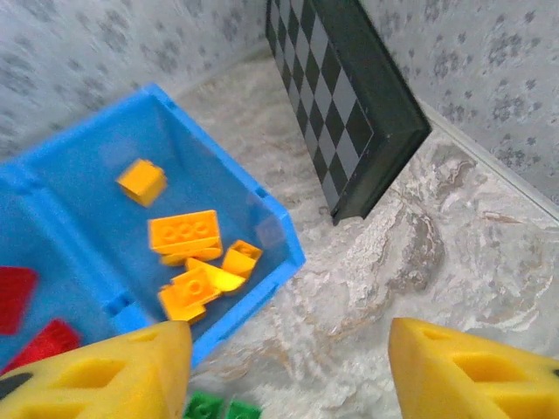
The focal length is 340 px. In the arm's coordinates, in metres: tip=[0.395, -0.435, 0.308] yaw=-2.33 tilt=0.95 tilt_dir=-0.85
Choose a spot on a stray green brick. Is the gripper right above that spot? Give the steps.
Stray green brick: pixel (204, 406)
Spot straight below the gripper: (256, 378)
Gap right in the image: about -0.047 m
Gap up in the image: about -0.024 m
Image right, in the arm's axes = (cos(yaw), sin(yaw)) = (cos(-2.33), sin(-2.33)) = (-0.688, -0.725)
Image up, in the arm's axes = (-sin(yaw), cos(yaw)) = (0.725, -0.688)
Move = gap right * image right + gap up * image up = -0.047 * (-0.688, -0.725) + (-0.024) * (0.725, -0.688) = (0.015, 0.051) m
Goal = tip + move = (0.395, -0.435) + (0.015, 0.051) = (0.410, -0.384) m
Distance to move = sqrt(0.015^2 + 0.051^2) = 0.053 m
Lined up (within 0.02 m)? 0.053 >= 0.02, so no
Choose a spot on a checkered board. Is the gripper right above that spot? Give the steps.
Checkered board: pixel (363, 126)
Spot straight below the gripper: (256, 378)
Gap right in the image: about 0.083 m
Gap up in the image: about 0.196 m
Image right, in the arm's axes = (cos(yaw), sin(yaw)) = (cos(-2.33), sin(-2.33)) = (-0.688, -0.725)
Image up, in the arm's axes = (-sin(yaw), cos(yaw)) = (0.725, -0.688)
Move = gap right * image right + gap up * image up = 0.083 * (-0.688, -0.725) + 0.196 * (0.725, -0.688) = (0.085, -0.195) m
Goal = tip + move = (0.395, -0.435) + (0.085, -0.195) = (0.480, -0.630) m
Distance to move = sqrt(0.085^2 + (-0.195)^2) = 0.213 m
Lined up (within 0.02 m)? 0.213 >= 0.02, so no
